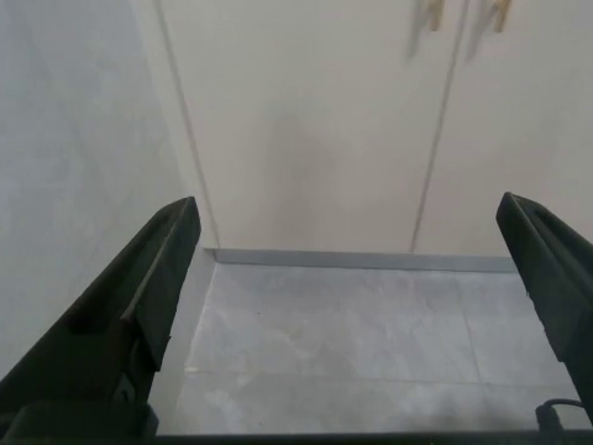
How far is the spot at pixel <340, 314> from me, looking through this camera? Answer: 0.82 m
Tell me which of the spot at pixel <16, 110> and the spot at pixel <183, 397> sits nearer to the lens. Answer: the spot at pixel <16, 110>
Between the spot at pixel <183, 397> and the spot at pixel <519, 58>, what's the distance? Answer: 0.75 m
How far is the spot at pixel <562, 26> to the spot at pixel <16, 110>? Answer: 0.60 m
Range to the spot at pixel <519, 58>? Answer: 0.50 m
Quick one: depth of the spot at pixel <562, 26>? Answer: 0.47 m
Tell me how far into the scene the spot at pixel <200, 397> sits, measured from the camera. Answer: 0.72 m
Tell me how far into the scene the spot at pixel <557, 178> sits, measured from the camera. Answer: 0.62 m
